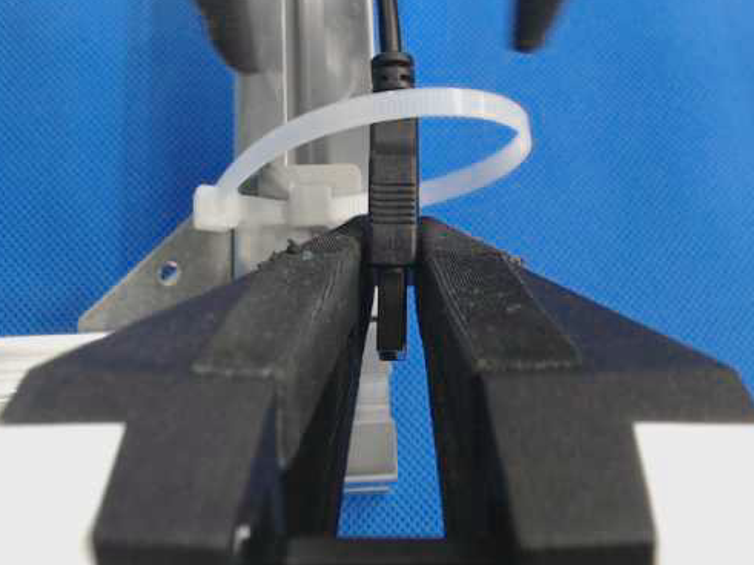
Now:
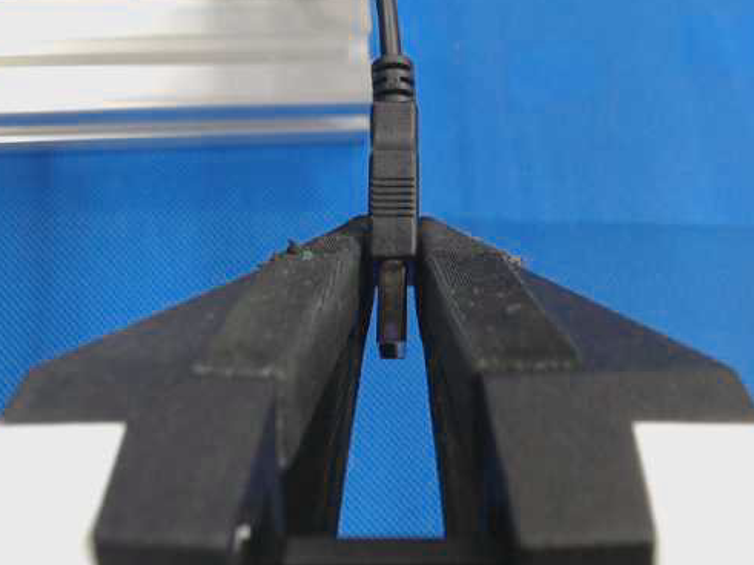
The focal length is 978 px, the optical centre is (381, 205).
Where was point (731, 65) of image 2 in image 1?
out of view
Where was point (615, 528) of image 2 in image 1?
on the gripper
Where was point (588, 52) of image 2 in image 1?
hidden
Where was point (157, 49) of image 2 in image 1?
hidden
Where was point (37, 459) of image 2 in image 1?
on the gripper
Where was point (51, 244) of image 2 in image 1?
out of view
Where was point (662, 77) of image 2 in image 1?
out of view
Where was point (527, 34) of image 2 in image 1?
hidden
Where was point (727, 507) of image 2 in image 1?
on the gripper
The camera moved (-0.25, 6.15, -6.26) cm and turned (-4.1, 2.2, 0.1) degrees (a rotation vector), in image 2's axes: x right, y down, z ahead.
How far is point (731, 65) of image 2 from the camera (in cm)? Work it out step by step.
Match in image 1: out of view, so can't triangulate
Depth ≈ 28.6 cm
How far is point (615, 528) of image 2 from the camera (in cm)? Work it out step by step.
Match in image 1: it moves with the camera, so can't triangulate
Depth ≈ 6.2 cm
